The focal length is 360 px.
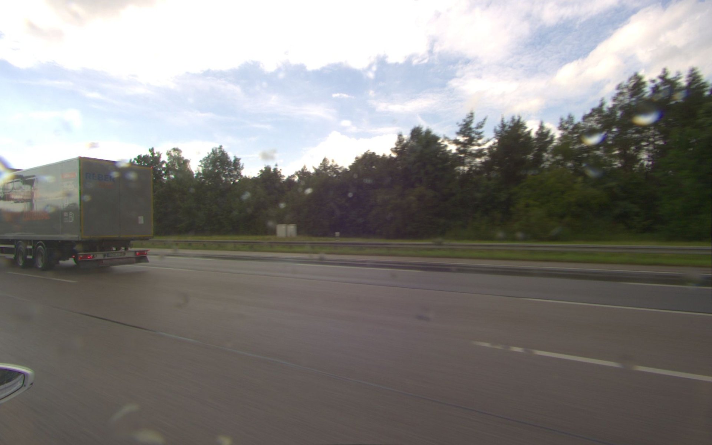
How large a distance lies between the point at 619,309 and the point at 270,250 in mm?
22407

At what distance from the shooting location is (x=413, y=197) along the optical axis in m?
31.2

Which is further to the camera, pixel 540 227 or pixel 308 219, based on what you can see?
pixel 308 219

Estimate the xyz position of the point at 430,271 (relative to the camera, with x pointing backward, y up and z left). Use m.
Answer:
(-13.11, -1.47, -2.67)

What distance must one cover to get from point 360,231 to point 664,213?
25.2 metres

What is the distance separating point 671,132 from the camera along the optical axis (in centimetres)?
2907

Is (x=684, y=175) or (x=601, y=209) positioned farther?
(x=601, y=209)

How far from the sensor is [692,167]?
80.8 feet

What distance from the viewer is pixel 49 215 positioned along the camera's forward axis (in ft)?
46.2

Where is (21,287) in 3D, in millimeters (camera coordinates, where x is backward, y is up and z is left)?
(-9892, -1511, 9103)

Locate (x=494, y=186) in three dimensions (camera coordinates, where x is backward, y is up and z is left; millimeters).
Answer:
(-31483, 3580, -11915)

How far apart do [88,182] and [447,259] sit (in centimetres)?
1521

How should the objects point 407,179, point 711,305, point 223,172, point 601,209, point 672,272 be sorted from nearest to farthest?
point 711,305
point 672,272
point 601,209
point 407,179
point 223,172

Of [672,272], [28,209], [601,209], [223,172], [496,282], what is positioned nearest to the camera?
[496,282]

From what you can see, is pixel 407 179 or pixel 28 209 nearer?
pixel 28 209

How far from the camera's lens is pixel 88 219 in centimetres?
1203

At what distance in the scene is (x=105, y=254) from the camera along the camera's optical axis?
1248 cm

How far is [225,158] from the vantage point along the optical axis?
166 ft

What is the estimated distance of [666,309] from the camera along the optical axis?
22.6 feet

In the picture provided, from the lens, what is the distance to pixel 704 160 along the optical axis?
975 inches

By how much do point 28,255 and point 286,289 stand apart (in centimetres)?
1323

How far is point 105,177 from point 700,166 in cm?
3419

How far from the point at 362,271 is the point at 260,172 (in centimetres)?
4410
